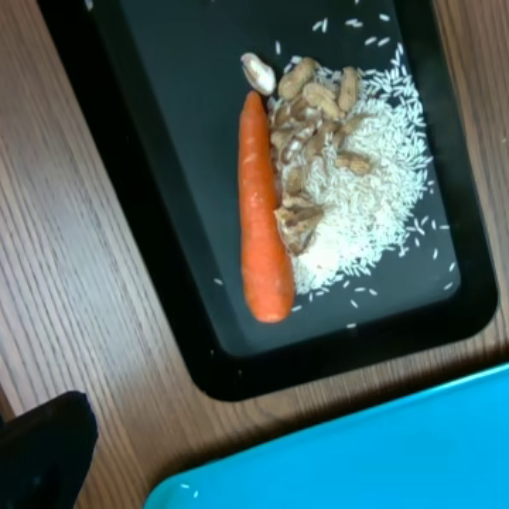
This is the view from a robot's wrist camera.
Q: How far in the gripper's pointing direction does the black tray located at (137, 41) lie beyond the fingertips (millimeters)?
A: 223
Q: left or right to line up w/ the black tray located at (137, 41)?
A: left
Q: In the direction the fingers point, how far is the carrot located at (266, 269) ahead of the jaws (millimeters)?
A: 166
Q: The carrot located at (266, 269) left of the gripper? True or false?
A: True.
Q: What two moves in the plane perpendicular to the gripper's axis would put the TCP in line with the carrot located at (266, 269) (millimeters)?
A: 28 left, 53 down
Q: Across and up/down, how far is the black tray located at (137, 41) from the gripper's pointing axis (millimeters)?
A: 103 left, 67 up
